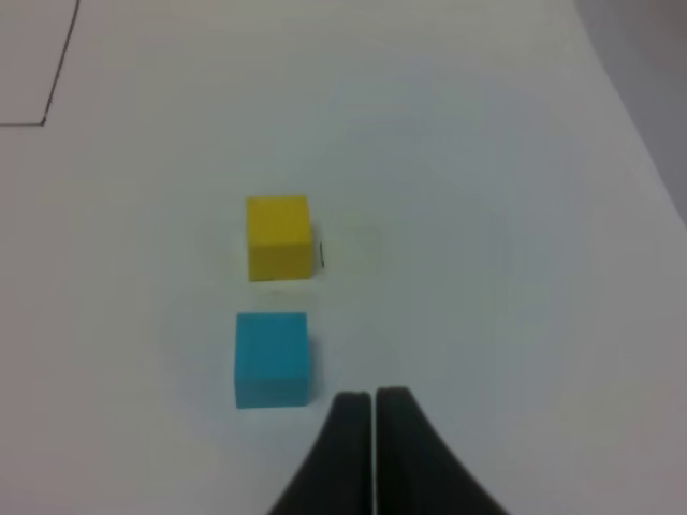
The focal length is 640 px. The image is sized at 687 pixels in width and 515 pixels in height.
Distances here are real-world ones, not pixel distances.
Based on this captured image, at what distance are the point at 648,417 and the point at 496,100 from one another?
288 mm

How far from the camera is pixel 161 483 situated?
330 millimetres

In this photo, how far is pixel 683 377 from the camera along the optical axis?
0.391m

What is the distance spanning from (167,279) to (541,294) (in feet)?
0.788

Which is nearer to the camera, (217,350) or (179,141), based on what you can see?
(217,350)

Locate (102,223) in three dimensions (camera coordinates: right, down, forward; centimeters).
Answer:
(-15.8, -2.5, 43.1)

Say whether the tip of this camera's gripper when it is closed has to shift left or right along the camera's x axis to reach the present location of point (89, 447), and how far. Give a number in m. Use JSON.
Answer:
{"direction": "left", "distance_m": 0.135}

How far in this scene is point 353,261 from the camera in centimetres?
42.9

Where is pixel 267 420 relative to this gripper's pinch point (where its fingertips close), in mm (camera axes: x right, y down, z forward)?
(-45, 56, 236)

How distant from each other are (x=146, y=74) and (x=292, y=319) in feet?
0.940

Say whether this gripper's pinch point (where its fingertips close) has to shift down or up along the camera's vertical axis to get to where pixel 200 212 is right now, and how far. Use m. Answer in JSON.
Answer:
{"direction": "up", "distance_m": 0.064}

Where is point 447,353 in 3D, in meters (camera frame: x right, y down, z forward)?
(0.064, 0.055, 0.390)

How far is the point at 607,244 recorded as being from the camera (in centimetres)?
45.4

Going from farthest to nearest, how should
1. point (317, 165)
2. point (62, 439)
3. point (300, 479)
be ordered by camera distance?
point (317, 165)
point (62, 439)
point (300, 479)

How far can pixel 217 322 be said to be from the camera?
1.286 feet

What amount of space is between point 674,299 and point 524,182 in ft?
0.430

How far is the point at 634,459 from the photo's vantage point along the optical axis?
0.356 metres

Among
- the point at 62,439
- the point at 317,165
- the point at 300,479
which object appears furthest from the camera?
the point at 317,165

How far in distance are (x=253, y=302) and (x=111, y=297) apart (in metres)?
0.086

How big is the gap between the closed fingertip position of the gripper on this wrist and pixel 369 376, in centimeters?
26.0

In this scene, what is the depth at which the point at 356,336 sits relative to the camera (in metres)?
0.393

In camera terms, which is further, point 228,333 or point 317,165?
point 317,165

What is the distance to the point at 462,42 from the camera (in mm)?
596

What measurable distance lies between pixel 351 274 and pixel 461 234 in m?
0.086

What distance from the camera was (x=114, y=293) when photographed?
0.399 metres

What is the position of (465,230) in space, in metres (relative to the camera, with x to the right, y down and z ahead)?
(0.087, -0.022, 0.453)
